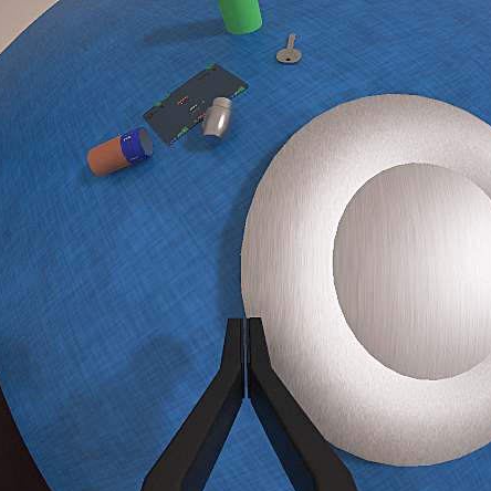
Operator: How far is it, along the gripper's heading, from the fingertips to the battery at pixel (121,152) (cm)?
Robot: 12 centimeters.
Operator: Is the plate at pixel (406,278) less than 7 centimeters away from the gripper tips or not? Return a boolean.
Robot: false
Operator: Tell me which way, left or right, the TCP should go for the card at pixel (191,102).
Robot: Left, no doubt.
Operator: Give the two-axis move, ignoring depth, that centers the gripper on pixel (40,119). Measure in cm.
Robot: Move 26 centimeters left and 12 centimeters up to align with pixel (40,119).
